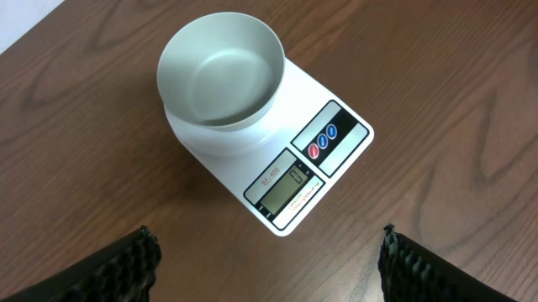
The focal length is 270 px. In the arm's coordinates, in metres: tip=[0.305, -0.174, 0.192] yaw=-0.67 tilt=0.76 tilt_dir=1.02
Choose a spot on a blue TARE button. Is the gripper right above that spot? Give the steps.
Blue TARE button: at (331, 128)
Going straight down, the gripper lands at: (289, 238)
Error right in the image: about 0.046 m
Error up in the image: about 0.113 m
Image right, in the arm's axes = (cos(yaw), sin(yaw)) = (cos(-0.67), sin(-0.67)) = (0.784, -0.621)
Image up, in the arm's axes = (-sin(yaw), cos(yaw)) = (0.621, 0.784)
Move = error right * image right + error up * image up = 0.046 * (0.784, -0.621) + 0.113 * (0.621, 0.784) = (0.106, 0.060) m
Goal = tip + move = (0.305, -0.174) + (0.106, 0.060) = (0.411, -0.114) m
Length of the move = sqrt(0.106^2 + 0.060^2) = 0.122 m
Lined up (within 0.02 m)? 0.122 >= 0.02, so no
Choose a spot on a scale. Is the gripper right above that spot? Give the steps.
Scale: at (279, 160)
Going straight down, the gripper lands at: (289, 238)
Error right in the image: about -0.009 m
Error up in the image: about 0.078 m
Image right, in the arm's axes = (cos(yaw), sin(yaw)) = (cos(-0.67), sin(-0.67)) = (0.784, -0.621)
Image up, in the arm's axes = (-sin(yaw), cos(yaw)) = (0.621, 0.784)
Move = error right * image right + error up * image up = -0.009 * (0.784, -0.621) + 0.078 * (0.621, 0.784) = (0.041, 0.067) m
Goal = tip + move = (0.305, -0.174) + (0.041, 0.067) = (0.346, -0.107) m
Length of the move = sqrt(0.041^2 + 0.067^2) = 0.079 m
Lined up (within 0.02 m)? 0.079 >= 0.02, so no
